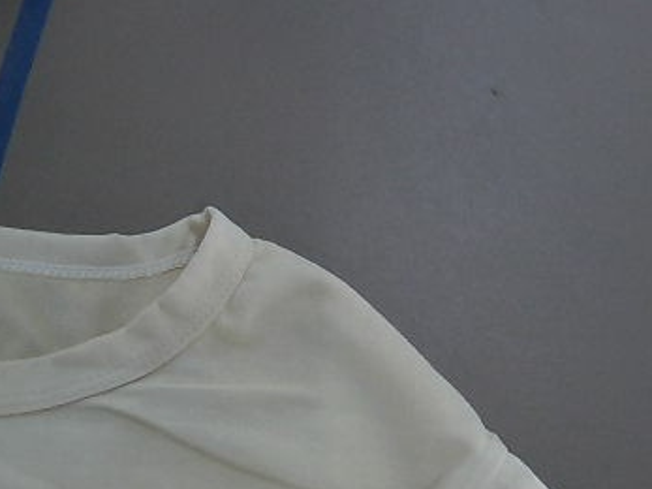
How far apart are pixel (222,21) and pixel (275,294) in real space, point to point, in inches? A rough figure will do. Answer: 5 inches
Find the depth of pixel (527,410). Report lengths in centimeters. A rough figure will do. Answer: 31 centimeters
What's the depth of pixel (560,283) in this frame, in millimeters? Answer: 335 millimeters
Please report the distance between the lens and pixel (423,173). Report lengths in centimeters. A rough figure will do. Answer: 35 centimeters
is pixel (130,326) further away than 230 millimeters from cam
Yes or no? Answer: Yes
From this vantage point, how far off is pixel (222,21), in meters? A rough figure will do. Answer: 0.36 meters
